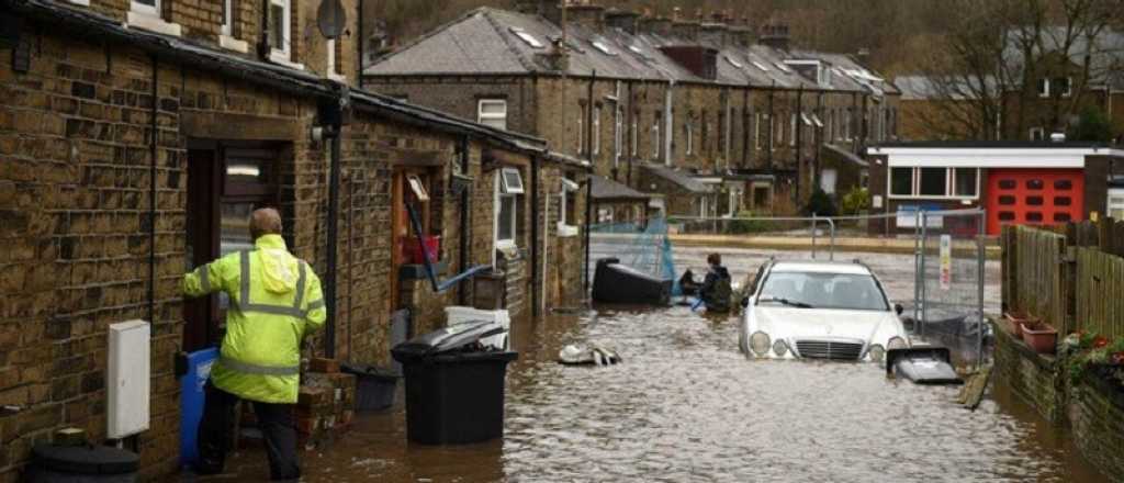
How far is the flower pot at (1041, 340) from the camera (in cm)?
1646.9
